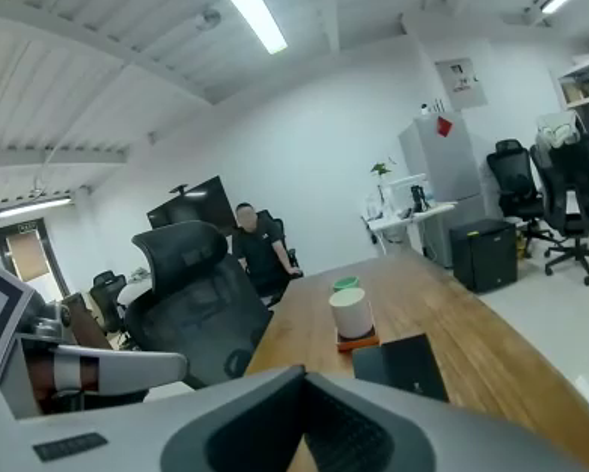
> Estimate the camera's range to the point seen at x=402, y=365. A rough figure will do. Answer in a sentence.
The distance from the camera to the point seen at x=402, y=365 is 260 millimeters.
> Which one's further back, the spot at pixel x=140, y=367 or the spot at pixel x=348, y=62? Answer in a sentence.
When the spot at pixel x=140, y=367 and the spot at pixel x=348, y=62 are compared by camera distance, the farther is the spot at pixel x=348, y=62.
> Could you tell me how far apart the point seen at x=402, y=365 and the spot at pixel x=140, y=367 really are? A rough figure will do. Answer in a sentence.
distance from the point seen at x=402, y=365 to the spot at pixel x=140, y=367 is roughly 300 millimeters
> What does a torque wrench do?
A torque wrench tightens a bolt or nut to a set torque.
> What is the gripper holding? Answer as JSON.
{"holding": null}
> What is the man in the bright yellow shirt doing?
His shirt is black; he's sitting.
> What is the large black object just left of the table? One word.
Chair
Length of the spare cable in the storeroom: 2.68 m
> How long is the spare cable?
The spare cable is 2.68 m long.
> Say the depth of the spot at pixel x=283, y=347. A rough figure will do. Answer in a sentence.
Relative to the camera, the spot at pixel x=283, y=347 sits at a depth of 532 millimeters.
